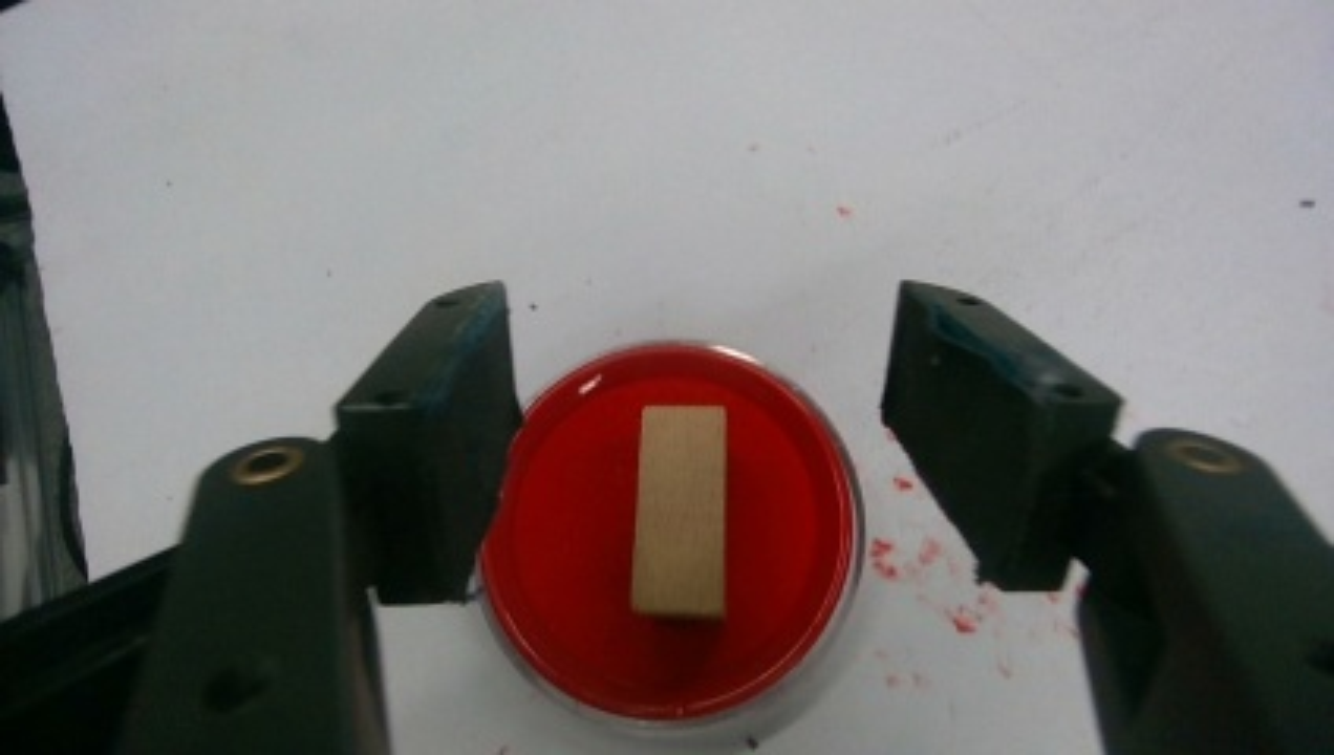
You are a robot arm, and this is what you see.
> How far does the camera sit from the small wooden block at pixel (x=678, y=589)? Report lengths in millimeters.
about 111 mm
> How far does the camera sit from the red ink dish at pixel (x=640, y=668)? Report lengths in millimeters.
about 131 mm
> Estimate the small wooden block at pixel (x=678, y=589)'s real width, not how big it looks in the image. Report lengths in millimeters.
about 15 mm
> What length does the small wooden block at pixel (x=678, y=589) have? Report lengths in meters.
about 0.035 m
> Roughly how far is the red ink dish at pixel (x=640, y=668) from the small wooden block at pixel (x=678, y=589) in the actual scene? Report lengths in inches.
about 1.2 in
